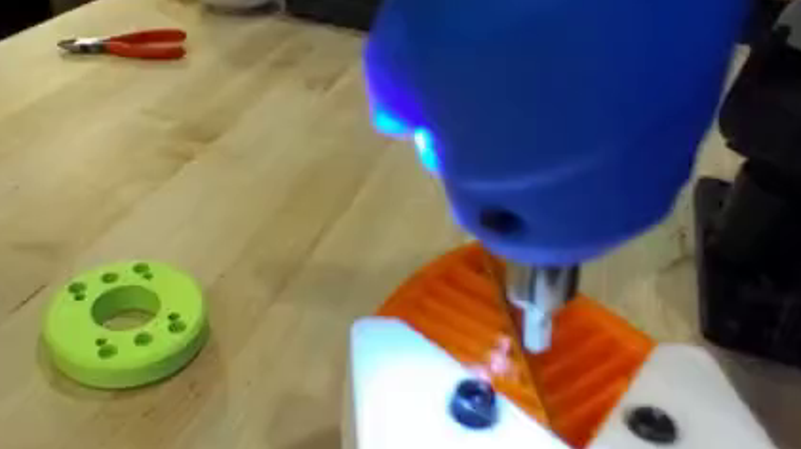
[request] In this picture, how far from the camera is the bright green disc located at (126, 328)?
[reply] Somewhere near 396 millimetres.
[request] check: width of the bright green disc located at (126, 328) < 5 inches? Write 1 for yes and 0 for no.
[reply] 1
